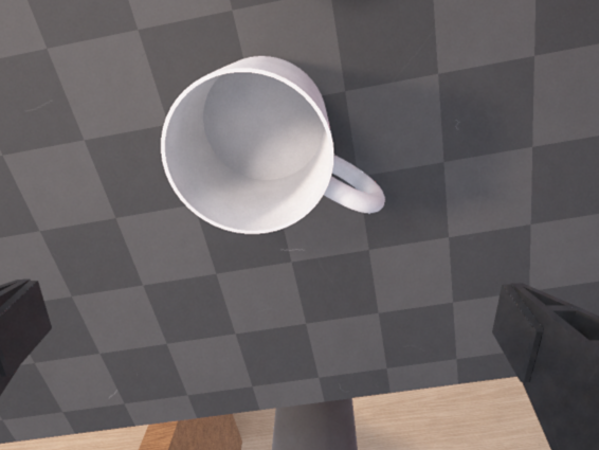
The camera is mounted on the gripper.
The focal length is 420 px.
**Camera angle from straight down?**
27 degrees

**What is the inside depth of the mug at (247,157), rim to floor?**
6.6 cm

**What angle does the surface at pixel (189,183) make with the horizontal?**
90 degrees

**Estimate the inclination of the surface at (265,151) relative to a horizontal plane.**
0 degrees

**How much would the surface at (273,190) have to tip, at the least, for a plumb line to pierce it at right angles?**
89 degrees

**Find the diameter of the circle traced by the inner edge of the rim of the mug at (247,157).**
7.3 cm

